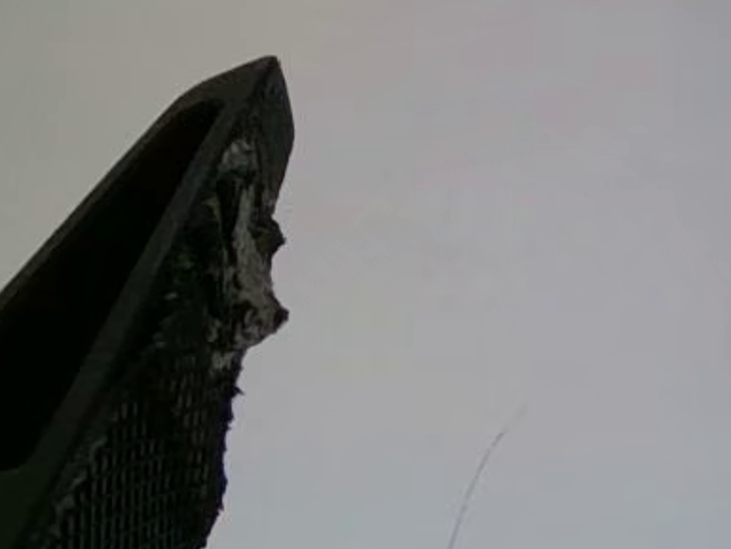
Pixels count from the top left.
- Please tell me the depth of the spot at [711, 502] as seen from the camera.
- Estimated at 54.6 centimetres.
- Estimate how far from the lens the spot at [720, 181] is.
- I'd say 59.6 centimetres.
- Kindly provide the distance between the spot at [616, 0] and the spot at [646, 149].
- 8.7 centimetres
- What is the distance between the camera and the spot at [337, 246]?
- Somewhere near 59.8 centimetres.
- What's the range from the camera to the spot at [656, 403]?
- Around 56.3 centimetres.
- camera to the spot at [646, 149] distance pls
- It's roughly 60.5 centimetres from the lens.
